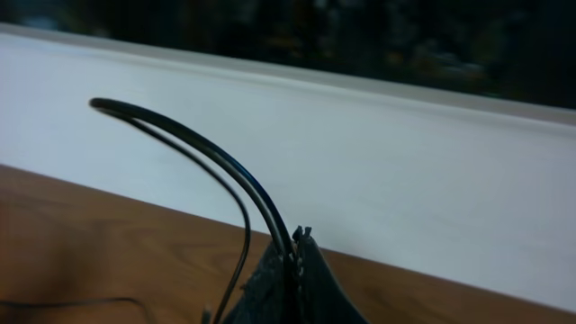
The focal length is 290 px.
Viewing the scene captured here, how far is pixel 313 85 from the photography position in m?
0.499

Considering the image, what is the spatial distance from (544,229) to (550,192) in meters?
0.079

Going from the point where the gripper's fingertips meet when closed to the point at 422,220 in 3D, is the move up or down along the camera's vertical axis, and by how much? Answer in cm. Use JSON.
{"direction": "down", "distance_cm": 8.1}

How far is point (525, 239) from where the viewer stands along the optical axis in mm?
528

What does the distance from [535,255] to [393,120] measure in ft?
1.241

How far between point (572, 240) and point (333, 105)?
48.0cm

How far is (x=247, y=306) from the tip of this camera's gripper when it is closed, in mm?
34

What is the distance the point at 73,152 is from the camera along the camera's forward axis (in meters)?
0.736

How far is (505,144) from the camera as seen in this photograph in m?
0.458

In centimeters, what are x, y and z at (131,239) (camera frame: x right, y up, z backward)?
(-34.5, -17.8, -65.3)

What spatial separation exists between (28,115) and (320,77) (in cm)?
72.5

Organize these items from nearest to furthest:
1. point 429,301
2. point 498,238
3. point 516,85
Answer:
point 498,238 → point 429,301 → point 516,85

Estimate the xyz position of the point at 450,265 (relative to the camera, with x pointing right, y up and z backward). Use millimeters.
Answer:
(342, -216, -599)

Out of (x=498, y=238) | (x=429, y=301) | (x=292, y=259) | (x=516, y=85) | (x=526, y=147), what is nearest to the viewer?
(x=292, y=259)

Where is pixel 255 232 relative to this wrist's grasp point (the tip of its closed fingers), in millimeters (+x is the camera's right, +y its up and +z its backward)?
(-72, -138, -607)

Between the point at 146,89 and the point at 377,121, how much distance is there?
0.451 m

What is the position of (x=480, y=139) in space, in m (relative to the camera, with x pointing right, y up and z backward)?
(0.312, 0.035, -0.464)

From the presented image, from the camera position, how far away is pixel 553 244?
0.518m

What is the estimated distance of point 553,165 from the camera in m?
0.455

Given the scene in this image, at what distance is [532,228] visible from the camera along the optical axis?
514mm

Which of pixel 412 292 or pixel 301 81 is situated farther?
pixel 412 292

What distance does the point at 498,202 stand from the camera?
50.8 cm

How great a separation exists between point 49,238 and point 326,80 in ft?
2.245

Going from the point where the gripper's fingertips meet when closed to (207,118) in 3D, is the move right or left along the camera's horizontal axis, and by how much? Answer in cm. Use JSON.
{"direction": "left", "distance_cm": 15.4}

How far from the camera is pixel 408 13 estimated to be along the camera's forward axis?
657 mm

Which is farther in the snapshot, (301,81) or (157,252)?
(157,252)

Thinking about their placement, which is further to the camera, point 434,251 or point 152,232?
point 152,232
